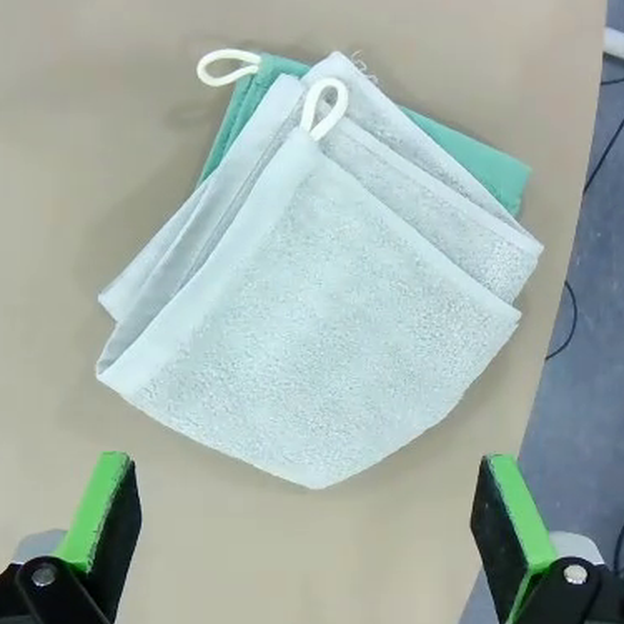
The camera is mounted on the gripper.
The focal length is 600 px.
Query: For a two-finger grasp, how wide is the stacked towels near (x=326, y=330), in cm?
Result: 18.2
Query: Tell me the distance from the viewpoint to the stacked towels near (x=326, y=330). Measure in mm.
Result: 303
